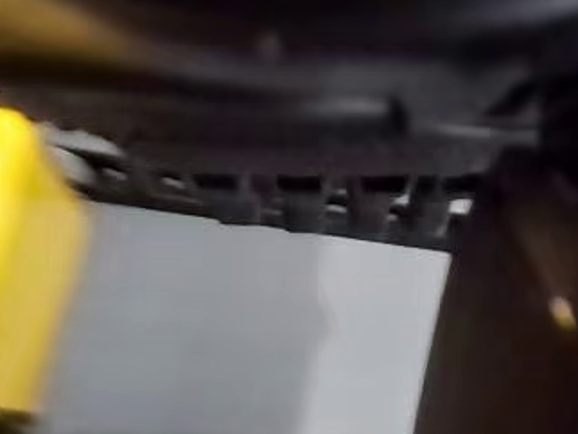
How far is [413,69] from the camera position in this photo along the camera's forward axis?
53 mm

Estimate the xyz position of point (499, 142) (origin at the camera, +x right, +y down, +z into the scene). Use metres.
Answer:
(0.024, -0.008, 0.059)

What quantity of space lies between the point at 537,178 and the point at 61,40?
0.048 m

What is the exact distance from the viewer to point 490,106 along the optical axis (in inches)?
2.17

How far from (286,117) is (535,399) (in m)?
0.039

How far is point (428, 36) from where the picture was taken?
2.00 inches

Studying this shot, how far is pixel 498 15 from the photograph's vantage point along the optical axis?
0.159 ft

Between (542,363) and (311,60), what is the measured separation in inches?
1.44

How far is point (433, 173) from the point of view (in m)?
0.069

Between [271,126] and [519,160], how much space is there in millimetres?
27

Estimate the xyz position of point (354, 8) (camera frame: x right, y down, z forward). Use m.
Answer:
(0.006, -0.019, 0.051)

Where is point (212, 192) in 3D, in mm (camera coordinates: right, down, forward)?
(-14, -4, 101)

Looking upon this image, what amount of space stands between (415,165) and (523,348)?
2.7 centimetres

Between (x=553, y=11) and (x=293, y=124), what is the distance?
0.091 feet

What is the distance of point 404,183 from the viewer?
87 mm

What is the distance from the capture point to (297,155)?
0.222 feet

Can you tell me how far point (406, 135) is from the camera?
61 mm

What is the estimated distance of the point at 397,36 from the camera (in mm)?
51
